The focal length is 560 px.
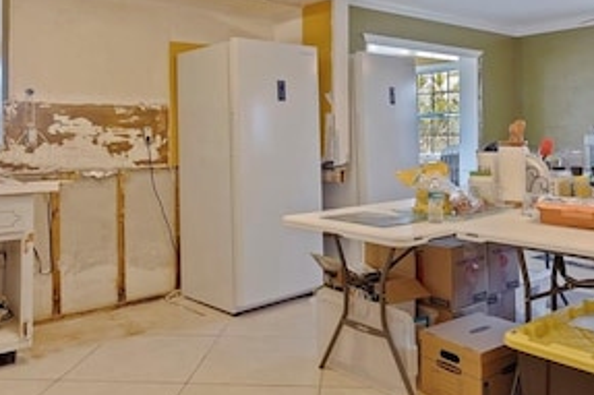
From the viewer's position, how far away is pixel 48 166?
3.76 meters

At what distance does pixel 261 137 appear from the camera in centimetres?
385

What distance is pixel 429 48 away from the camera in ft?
17.6

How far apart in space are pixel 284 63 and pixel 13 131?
1.82 m

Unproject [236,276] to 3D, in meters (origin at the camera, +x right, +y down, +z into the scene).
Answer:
(-0.39, 0.49, 3.79)

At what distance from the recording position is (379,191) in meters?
4.54

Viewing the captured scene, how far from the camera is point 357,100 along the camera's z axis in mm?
4445

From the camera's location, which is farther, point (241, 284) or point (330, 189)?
point (330, 189)

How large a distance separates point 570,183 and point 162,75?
9.47 feet

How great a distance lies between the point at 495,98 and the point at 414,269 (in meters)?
3.89

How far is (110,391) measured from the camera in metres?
2.75

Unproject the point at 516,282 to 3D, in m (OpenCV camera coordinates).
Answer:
(1.24, 0.46, 3.20)

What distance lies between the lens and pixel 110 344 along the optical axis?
132 inches

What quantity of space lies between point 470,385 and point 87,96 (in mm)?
2992

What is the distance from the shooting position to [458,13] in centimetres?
532

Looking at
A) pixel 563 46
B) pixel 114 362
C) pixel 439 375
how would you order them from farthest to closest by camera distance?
pixel 563 46
pixel 114 362
pixel 439 375

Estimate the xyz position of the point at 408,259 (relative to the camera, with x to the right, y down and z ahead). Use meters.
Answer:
(0.59, 0.31, 2.97)

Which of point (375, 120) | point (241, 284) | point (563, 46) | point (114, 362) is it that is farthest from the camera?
point (563, 46)

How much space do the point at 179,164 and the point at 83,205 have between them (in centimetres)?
73

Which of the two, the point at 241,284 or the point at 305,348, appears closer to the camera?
the point at 305,348

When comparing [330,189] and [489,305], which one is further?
[330,189]

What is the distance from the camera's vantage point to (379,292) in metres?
2.59

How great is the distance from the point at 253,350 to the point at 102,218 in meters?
1.54
